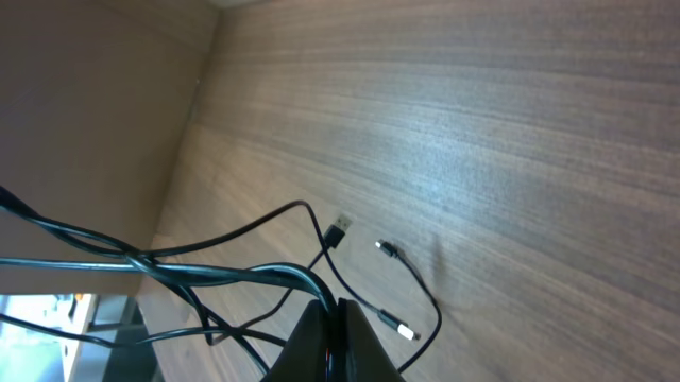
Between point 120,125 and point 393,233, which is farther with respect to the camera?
point 120,125

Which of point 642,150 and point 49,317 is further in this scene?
point 49,317

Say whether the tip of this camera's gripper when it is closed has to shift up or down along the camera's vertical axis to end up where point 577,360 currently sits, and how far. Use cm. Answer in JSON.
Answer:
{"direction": "down", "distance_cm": 8.0}

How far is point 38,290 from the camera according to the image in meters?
0.785

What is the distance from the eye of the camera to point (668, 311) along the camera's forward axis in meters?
0.203

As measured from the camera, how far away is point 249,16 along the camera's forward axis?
708mm

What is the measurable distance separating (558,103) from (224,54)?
70.0 centimetres

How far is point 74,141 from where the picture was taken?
2.406 ft

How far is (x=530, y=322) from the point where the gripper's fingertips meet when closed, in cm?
22.3

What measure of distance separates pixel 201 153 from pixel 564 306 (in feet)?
2.354

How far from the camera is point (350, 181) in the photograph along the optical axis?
414 millimetres

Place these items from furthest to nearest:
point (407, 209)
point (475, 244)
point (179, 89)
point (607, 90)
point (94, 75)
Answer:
point (179, 89), point (94, 75), point (407, 209), point (475, 244), point (607, 90)

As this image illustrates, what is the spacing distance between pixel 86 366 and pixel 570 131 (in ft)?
9.995

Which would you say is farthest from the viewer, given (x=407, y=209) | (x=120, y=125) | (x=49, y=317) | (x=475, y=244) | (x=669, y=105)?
(x=49, y=317)

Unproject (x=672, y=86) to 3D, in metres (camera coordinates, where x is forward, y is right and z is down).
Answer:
(0.218, 0.214, -0.066)

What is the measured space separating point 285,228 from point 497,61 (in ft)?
1.091

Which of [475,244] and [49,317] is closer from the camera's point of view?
[475,244]

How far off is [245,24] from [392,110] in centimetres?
48.3

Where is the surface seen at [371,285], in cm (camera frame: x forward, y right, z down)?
(36.4, 3.7, 10.1)

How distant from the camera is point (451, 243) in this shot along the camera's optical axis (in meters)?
0.309

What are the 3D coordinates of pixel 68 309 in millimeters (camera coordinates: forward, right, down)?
(1892, -1488, 662)

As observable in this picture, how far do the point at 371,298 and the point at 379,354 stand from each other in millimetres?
311

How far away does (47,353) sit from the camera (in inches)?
77.81

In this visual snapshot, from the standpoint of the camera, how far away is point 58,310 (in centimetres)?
196.4

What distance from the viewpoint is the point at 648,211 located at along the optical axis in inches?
8.52

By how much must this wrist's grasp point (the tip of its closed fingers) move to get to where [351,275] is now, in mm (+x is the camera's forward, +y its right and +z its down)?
(293, 17, 61)

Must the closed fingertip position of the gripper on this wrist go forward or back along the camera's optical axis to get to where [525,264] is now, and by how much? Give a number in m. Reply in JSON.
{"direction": "forward", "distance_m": 0.167}
